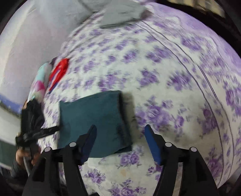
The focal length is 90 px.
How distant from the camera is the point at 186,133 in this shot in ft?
0.394

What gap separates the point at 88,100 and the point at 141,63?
16.3cm

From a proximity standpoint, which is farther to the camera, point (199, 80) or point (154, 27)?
point (154, 27)

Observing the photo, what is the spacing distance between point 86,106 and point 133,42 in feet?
0.853

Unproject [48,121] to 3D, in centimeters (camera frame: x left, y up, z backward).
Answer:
(39.7, -10.5, -38.4)

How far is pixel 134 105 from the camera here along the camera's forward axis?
0.192m

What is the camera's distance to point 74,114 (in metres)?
0.234

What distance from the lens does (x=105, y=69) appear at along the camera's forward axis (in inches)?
11.18

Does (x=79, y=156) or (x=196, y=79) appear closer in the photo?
(x=79, y=156)

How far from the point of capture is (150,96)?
0.596 ft

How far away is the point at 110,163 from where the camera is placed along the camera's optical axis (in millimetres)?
165

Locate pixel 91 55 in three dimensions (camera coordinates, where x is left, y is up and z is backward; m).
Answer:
(0.138, 0.222, -0.381)

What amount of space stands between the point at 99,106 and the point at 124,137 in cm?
8.6

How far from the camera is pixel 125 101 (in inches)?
8.04

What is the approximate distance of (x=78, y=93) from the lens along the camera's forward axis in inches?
12.19

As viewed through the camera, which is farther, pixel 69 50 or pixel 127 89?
pixel 69 50

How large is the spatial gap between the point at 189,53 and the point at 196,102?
0.431 ft
